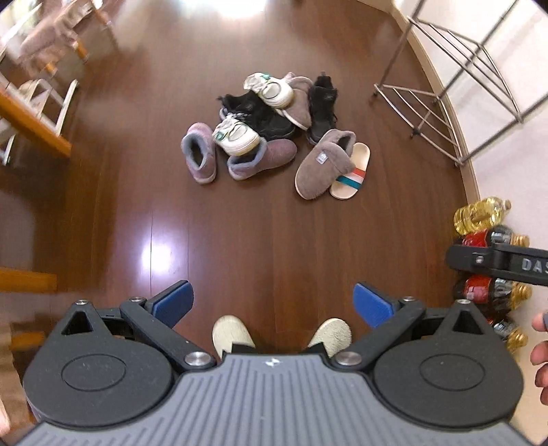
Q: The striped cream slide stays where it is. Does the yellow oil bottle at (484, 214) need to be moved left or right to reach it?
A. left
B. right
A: A
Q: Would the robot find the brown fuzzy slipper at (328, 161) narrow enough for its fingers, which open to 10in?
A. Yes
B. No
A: A
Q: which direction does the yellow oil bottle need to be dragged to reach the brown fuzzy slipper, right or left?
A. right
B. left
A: B
